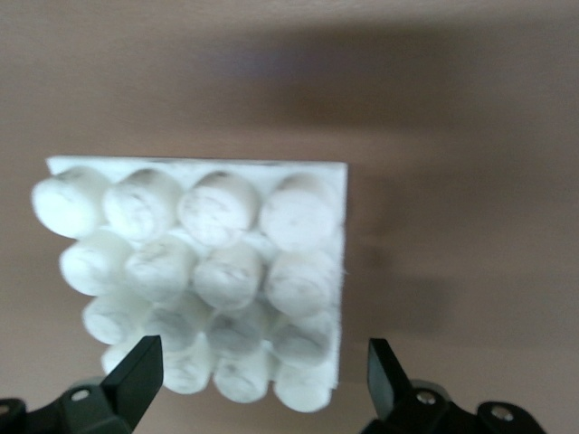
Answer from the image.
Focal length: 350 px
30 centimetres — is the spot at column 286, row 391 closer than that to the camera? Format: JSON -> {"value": true}
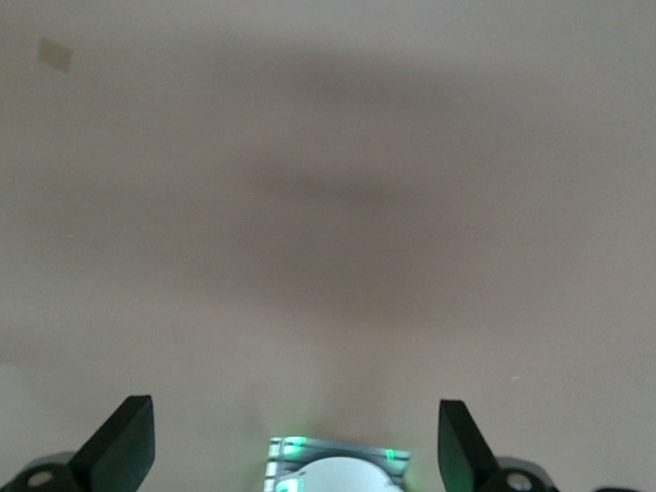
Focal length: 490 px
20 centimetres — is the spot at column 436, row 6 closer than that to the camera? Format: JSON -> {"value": false}
